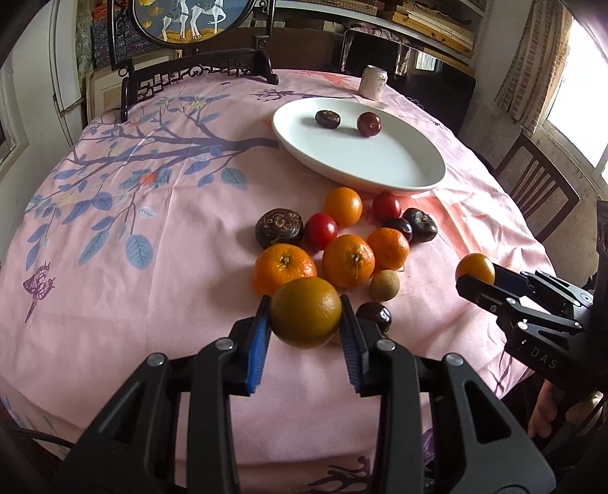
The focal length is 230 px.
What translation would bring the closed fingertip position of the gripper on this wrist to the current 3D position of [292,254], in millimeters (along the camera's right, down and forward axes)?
(-8, -26, 27)

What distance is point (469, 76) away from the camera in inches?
36.77

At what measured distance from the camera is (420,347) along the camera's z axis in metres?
0.156

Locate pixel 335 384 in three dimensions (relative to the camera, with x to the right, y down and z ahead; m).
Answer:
(0.021, 0.095, 0.134)

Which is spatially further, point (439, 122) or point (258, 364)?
point (439, 122)

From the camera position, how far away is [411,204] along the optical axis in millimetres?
262

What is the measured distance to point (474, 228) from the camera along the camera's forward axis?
0.255 metres

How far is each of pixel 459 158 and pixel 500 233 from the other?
7.60 inches

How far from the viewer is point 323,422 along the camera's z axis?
0.378 feet

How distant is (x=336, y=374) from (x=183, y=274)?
0.137 m

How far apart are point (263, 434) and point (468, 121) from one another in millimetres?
1887

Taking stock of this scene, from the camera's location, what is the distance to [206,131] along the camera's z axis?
30.0cm

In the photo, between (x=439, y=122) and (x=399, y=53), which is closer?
(x=439, y=122)

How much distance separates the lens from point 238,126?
31.3 centimetres

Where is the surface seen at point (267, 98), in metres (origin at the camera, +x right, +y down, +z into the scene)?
(-0.071, -0.278, 0.392)

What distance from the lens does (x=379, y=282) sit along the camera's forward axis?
170mm

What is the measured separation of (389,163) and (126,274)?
13.21 inches

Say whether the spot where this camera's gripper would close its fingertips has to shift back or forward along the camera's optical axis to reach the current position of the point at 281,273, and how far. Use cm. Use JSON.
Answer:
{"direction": "forward", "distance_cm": 1.9}

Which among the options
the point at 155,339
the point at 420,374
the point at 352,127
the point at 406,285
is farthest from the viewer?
the point at 352,127

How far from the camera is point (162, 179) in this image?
0.228 m

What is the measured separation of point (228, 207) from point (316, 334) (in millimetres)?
160

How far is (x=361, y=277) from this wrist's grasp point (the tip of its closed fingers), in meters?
0.054

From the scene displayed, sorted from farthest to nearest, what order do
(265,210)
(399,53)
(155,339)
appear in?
(399,53) → (265,210) → (155,339)

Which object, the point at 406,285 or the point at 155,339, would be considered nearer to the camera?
the point at 155,339

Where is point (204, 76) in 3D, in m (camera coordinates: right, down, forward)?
(-0.275, -0.454, 0.482)

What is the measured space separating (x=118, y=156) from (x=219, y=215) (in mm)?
233

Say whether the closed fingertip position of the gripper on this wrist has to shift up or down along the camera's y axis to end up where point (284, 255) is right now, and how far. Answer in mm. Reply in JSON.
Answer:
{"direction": "up", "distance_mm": 25}
